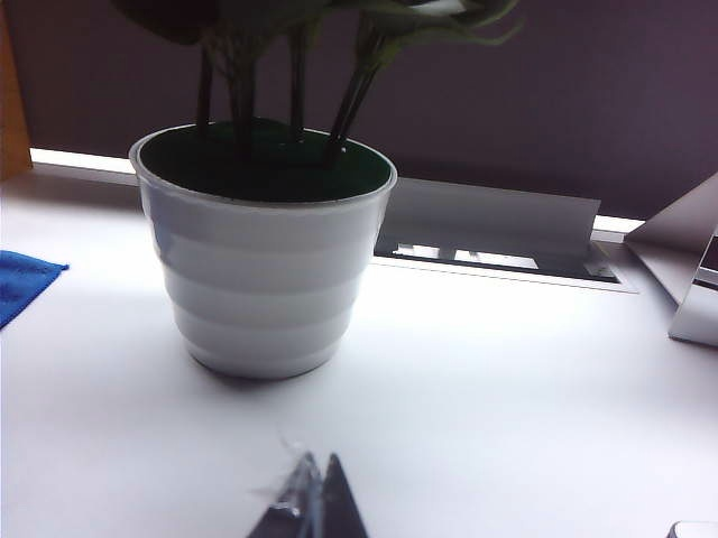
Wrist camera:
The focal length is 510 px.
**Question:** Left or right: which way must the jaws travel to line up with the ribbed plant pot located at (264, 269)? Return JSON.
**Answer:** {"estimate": "left"}

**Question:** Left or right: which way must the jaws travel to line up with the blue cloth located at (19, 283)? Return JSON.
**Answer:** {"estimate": "left"}

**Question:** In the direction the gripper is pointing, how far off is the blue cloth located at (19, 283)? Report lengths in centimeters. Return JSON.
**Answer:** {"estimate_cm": 28}

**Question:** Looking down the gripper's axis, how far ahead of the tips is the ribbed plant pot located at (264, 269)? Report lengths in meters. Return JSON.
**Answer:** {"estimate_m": 0.18}

